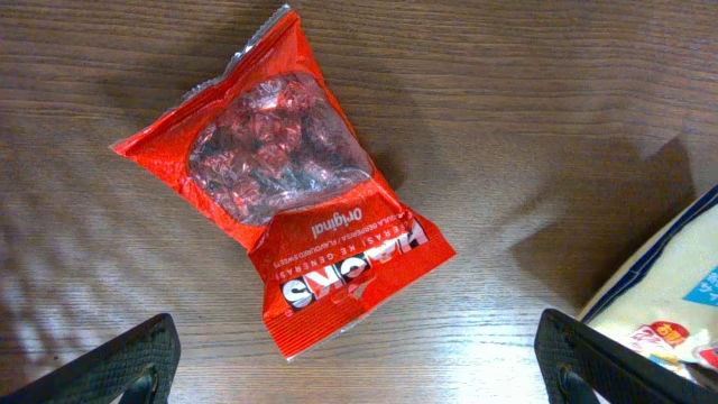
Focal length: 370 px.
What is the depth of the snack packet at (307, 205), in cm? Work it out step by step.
True size ~ 14.4 cm
Opposite edges: (206, 83), (384, 298)
Size in pixels = sqrt((384 - 206)**2 + (298 - 83)**2) = 279 px
Depth = focal length * true size / size in pixels = 370 * 14.4 / 279 = 19.1 cm
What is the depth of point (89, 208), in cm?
22.1
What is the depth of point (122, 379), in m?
0.074
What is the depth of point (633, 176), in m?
0.237
